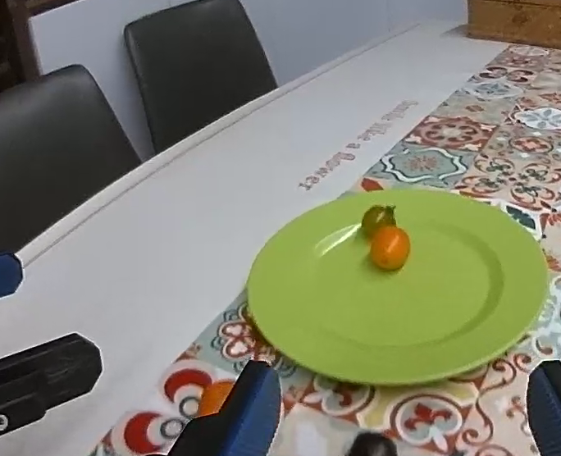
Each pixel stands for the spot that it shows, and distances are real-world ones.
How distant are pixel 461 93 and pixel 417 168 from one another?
0.826ft

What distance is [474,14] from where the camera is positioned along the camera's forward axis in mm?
949

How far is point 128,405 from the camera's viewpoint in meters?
0.316

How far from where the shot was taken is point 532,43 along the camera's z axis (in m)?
0.890

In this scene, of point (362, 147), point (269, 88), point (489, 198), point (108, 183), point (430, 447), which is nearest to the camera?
point (430, 447)

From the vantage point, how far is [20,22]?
0.923 metres

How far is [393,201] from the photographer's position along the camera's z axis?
0.431m

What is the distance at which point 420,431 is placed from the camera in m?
0.258

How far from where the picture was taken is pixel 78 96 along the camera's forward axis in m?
0.904

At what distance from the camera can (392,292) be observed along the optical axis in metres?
0.354

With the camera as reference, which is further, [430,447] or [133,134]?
[133,134]

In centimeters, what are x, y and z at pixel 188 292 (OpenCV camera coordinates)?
(-7.7, 5.2, 40.9)

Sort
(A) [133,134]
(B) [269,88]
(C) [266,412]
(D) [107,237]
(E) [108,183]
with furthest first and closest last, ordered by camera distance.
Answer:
(B) [269,88] → (A) [133,134] → (E) [108,183] → (D) [107,237] → (C) [266,412]

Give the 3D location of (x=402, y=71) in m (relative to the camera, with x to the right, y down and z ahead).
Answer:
(0.199, -0.267, 0.815)

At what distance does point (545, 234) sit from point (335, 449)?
0.830 ft

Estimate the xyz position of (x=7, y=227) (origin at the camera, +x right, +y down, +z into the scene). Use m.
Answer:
(-0.499, -0.002, 0.821)

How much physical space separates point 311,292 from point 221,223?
0.153 metres

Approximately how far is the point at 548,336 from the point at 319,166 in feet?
1.059

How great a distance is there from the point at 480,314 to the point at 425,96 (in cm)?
46.2

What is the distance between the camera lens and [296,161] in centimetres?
57.4

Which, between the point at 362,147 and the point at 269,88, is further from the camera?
the point at 269,88

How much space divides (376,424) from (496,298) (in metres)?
0.122

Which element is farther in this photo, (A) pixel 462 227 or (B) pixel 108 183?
(B) pixel 108 183
